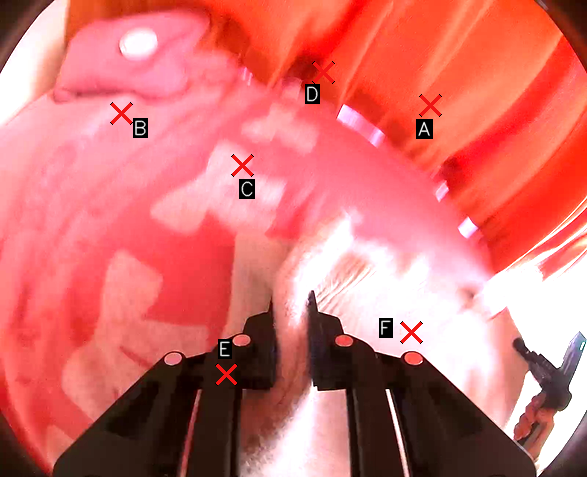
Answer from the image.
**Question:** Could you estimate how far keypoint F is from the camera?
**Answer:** 0.183 meters

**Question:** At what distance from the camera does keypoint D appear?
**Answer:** 0.276 meters

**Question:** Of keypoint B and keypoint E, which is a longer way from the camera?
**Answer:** keypoint B

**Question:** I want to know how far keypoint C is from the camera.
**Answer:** 0.206 meters

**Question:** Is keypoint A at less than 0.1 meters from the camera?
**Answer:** no

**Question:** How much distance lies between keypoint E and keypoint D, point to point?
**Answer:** 0.380 meters

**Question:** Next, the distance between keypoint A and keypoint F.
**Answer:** 0.332 meters

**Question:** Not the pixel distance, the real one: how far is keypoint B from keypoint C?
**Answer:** 0.161 meters

